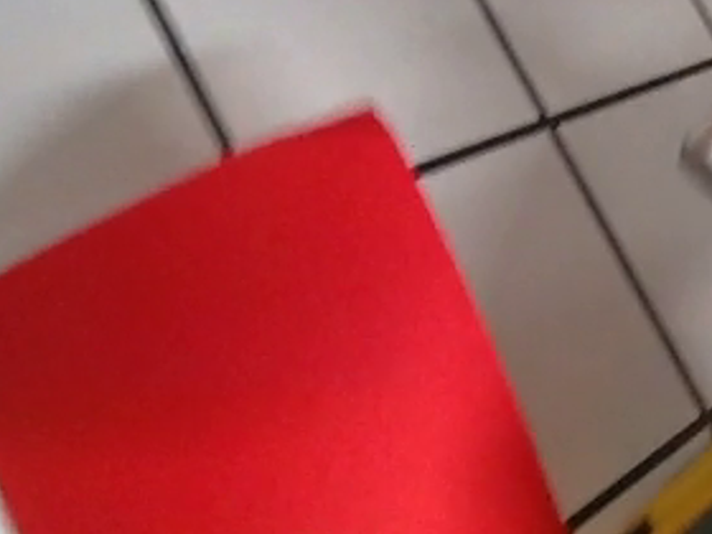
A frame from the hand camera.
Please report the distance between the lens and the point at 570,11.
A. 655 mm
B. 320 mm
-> B.
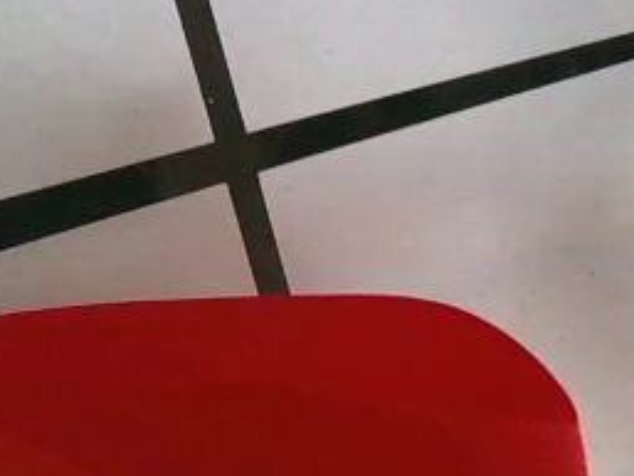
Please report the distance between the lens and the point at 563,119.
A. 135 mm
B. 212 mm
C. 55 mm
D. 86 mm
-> A.
